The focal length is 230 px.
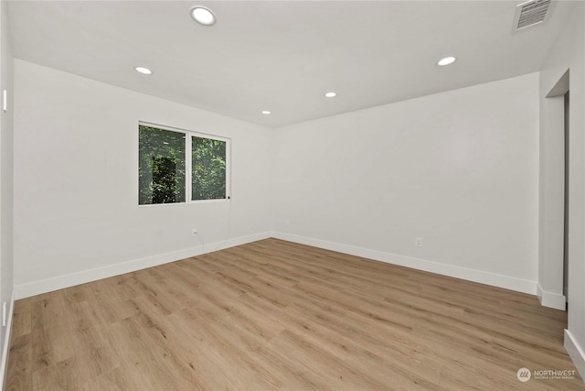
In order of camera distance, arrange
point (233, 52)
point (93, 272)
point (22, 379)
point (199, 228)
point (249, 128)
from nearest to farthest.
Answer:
1. point (22, 379)
2. point (233, 52)
3. point (93, 272)
4. point (199, 228)
5. point (249, 128)

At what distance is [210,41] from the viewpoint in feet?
6.73

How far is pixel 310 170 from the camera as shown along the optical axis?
4676mm

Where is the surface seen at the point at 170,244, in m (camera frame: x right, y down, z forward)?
(-1.95, 0.79, 3.63)

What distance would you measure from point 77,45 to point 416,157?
4.17m

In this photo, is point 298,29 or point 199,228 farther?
point 199,228

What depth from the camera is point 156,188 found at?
3539 mm

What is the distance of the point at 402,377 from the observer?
1470 mm

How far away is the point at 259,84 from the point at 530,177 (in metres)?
3.43

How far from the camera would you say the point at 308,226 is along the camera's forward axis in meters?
4.72

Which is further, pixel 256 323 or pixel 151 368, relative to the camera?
pixel 256 323

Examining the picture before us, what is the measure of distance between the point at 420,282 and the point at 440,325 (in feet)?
3.10

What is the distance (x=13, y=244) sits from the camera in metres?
2.34

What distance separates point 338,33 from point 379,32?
0.35 meters

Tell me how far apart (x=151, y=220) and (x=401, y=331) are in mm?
3476

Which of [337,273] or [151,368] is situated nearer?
[151,368]

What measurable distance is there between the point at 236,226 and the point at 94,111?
2786 millimetres

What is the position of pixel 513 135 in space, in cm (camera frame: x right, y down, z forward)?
(263, -71, 272)

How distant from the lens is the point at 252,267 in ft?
11.1

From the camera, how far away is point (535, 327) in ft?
6.53

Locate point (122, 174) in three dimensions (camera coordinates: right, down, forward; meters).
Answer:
(-2.33, -0.29, 3.11)

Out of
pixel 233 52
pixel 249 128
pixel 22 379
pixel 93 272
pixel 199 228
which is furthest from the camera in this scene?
pixel 249 128

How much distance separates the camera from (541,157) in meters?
2.50
